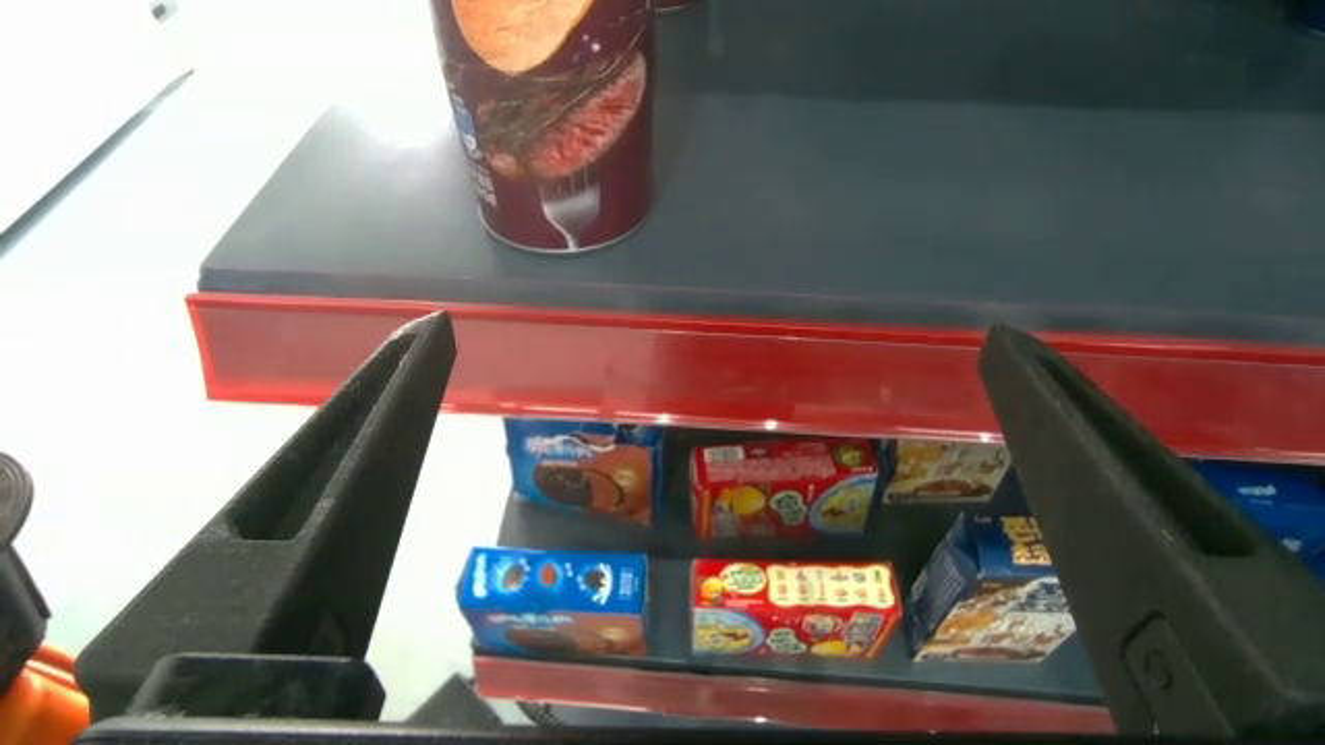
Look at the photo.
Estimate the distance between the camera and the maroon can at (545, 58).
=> 18.8 centimeters
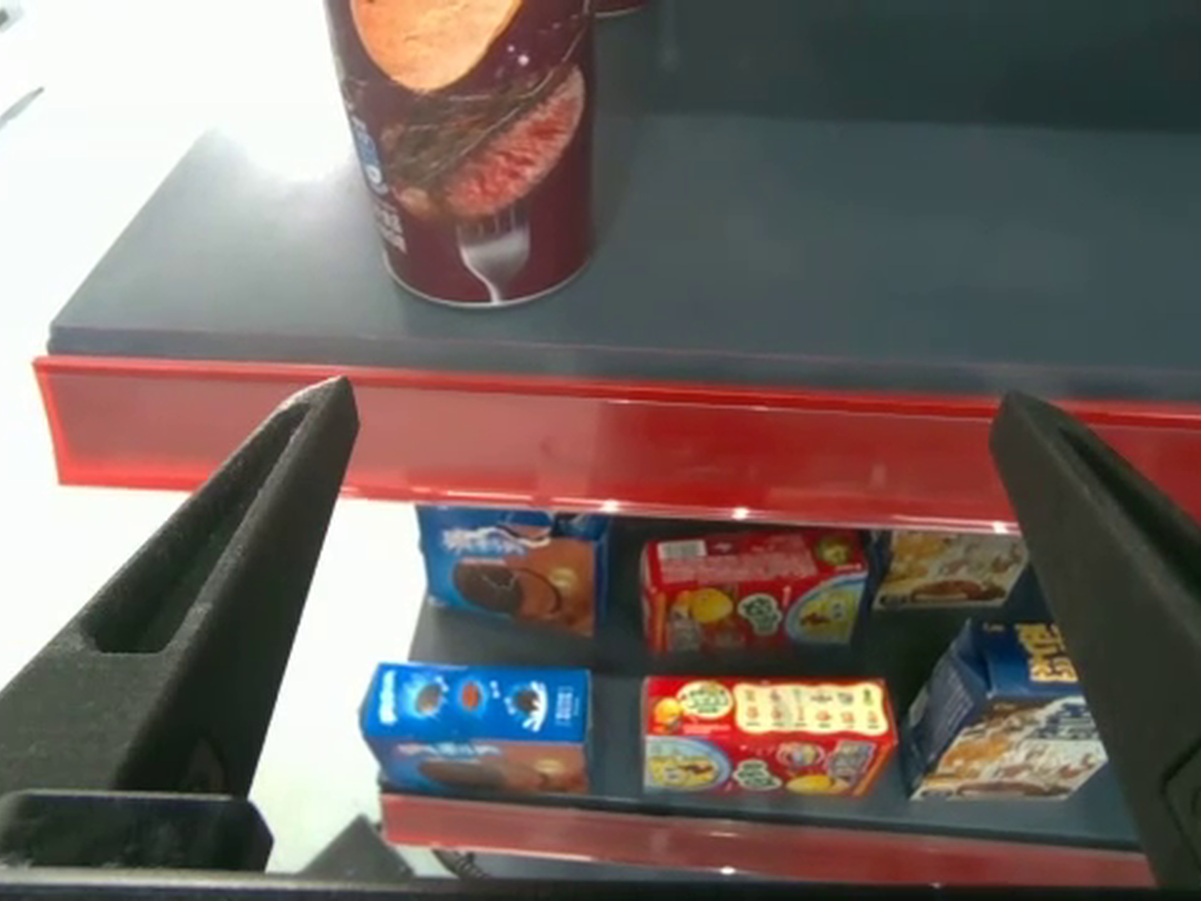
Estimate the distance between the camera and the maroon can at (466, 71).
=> 18.9 centimeters
